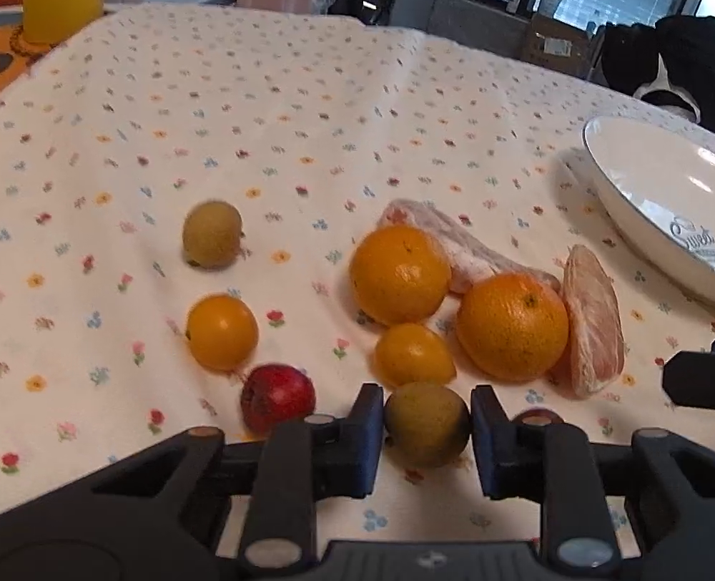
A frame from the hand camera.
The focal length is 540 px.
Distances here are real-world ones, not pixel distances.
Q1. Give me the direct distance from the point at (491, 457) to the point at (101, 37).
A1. Approximately 40.2cm

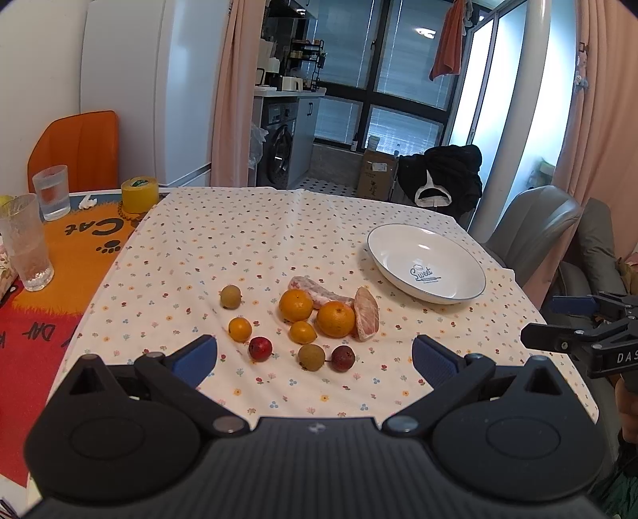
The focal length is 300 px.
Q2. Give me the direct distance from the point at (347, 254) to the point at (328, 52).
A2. Approximately 284.0cm

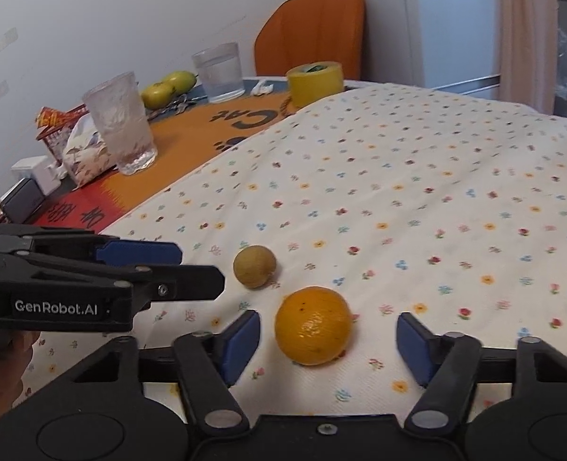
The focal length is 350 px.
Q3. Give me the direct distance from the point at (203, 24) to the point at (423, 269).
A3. Approximately 118.7cm

